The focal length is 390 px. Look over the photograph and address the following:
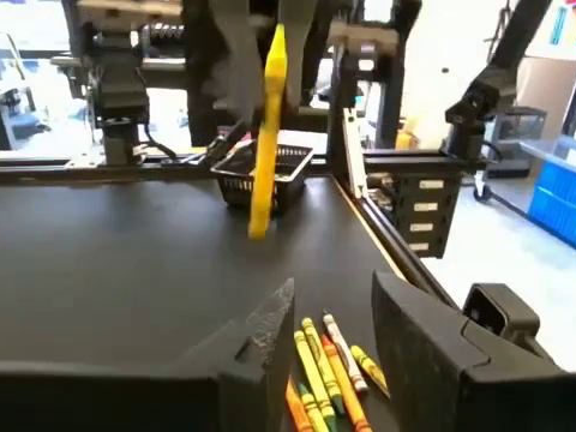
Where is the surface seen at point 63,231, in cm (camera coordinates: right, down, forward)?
(-27.0, 1.8, 46.3)

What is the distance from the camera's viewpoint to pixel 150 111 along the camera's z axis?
24.82 inches

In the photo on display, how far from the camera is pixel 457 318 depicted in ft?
0.240

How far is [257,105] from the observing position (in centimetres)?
16.2

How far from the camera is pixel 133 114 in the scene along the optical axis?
0.614 m

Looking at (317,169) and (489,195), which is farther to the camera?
(489,195)

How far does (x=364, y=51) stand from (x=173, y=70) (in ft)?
2.518

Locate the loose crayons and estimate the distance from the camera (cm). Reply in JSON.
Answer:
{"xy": [323, 369], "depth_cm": 27.7}

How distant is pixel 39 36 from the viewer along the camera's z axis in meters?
2.833

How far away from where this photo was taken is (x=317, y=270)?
1.335 feet

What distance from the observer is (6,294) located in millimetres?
354

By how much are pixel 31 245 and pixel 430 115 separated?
3097mm

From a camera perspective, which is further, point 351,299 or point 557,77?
point 557,77

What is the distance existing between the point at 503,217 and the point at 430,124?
1006 millimetres

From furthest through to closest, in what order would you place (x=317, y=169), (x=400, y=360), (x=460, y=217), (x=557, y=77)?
(x=557, y=77) → (x=460, y=217) → (x=317, y=169) → (x=400, y=360)

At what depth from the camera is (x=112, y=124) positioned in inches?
24.00

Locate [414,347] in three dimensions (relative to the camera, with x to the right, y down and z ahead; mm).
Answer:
(23, 24, 71)

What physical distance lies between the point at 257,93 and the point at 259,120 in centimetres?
1.1
